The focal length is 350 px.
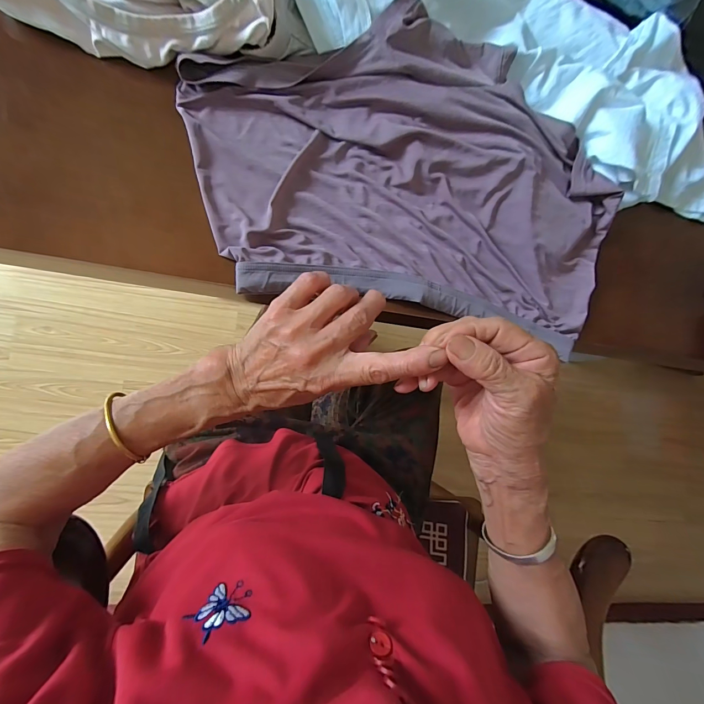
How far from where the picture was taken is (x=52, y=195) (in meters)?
0.275

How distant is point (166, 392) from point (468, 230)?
1.039ft

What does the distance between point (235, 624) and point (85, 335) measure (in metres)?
0.967

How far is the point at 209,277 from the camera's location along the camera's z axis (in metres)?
0.305

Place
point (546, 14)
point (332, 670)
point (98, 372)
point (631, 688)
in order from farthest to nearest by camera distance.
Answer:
point (631, 688) > point (98, 372) > point (546, 14) > point (332, 670)

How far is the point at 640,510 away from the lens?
140.0 centimetres

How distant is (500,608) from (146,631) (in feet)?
0.918

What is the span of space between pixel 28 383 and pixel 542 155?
1155 millimetres

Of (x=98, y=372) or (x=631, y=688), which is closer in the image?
(x=98, y=372)

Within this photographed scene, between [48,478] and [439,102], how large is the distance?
1.446ft

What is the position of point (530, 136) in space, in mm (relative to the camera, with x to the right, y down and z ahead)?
(170, -208, 359)

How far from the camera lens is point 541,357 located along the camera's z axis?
229mm

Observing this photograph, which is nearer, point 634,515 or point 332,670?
point 332,670

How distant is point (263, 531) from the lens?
0.249 m

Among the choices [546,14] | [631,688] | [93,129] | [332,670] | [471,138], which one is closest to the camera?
[332,670]

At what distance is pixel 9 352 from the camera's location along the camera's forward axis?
0.841m

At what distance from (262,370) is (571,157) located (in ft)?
1.271

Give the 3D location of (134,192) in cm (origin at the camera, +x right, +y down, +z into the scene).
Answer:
(-18.8, -13.7, 29.5)

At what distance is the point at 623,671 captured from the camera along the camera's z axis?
1.500 metres

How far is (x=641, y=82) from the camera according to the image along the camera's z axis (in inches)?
15.74

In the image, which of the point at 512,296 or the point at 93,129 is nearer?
the point at 93,129

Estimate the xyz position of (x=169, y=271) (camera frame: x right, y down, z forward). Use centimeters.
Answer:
(-16.0, -7.0, 29.9)

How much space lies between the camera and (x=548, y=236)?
0.375 metres
